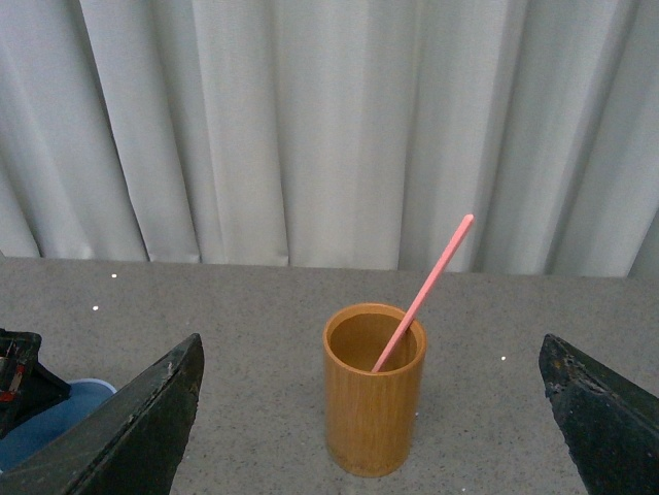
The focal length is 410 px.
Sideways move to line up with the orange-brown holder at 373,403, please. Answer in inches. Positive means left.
-0.9
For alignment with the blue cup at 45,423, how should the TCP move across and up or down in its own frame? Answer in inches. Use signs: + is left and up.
(+9.1, -8.0)
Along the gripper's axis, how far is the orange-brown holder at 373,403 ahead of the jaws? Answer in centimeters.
13.1
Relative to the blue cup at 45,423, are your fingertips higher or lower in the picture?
higher
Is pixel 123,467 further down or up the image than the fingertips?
down
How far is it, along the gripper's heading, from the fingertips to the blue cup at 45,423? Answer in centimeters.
13.1
